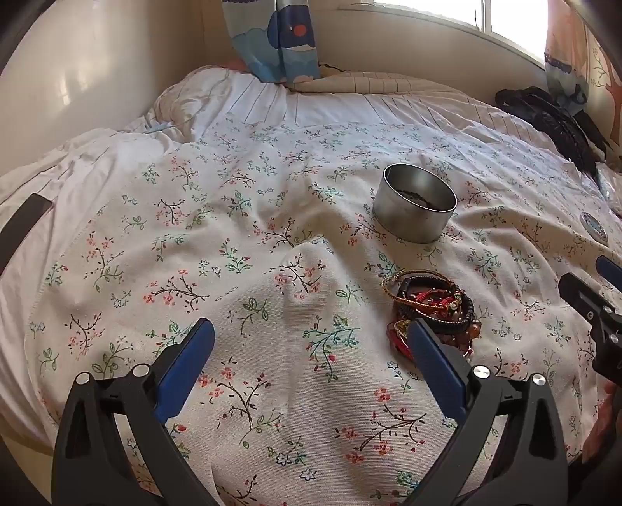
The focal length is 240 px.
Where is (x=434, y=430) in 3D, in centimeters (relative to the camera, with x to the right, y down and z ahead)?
(8.0, 11.2, 10.5)

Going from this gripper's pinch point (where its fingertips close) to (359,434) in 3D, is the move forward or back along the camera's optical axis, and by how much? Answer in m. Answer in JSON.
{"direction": "back", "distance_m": 0.019}

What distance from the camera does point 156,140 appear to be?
1.358ft

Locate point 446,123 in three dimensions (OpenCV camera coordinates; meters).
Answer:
(0.413, -0.388, 0.553)

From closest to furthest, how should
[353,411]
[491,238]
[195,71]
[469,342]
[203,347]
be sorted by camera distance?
[203,347] → [353,411] → [469,342] → [491,238] → [195,71]

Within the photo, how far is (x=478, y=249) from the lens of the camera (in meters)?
0.23

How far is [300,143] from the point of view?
1.473 feet

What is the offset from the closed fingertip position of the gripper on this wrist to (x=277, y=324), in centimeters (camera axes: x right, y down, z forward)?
(-2.5, 2.3, 5.8)

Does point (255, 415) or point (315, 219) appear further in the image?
point (315, 219)

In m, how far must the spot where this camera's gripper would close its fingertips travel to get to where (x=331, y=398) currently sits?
0.06

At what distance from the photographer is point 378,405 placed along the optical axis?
0.12 meters

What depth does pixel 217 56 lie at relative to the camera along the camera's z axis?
0.81 meters

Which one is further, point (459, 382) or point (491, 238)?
point (491, 238)

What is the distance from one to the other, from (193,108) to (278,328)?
2.082ft

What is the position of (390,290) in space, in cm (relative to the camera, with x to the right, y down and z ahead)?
(7.4, 3.3, 20.9)

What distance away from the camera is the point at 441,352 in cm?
7.8

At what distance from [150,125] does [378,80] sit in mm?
812

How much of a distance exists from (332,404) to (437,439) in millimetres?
75

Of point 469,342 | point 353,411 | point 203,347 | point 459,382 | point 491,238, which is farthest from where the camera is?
point 491,238

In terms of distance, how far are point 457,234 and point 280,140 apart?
0.37m

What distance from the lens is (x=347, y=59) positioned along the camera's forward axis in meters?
0.80

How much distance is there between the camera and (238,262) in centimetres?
25.6

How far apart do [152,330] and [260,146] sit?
0.36m

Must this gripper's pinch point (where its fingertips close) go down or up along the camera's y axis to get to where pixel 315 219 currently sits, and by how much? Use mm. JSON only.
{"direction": "up", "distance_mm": 73}

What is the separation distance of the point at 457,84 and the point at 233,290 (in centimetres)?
127.8

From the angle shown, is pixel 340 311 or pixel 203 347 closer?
pixel 203 347

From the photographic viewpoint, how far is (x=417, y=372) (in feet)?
0.49
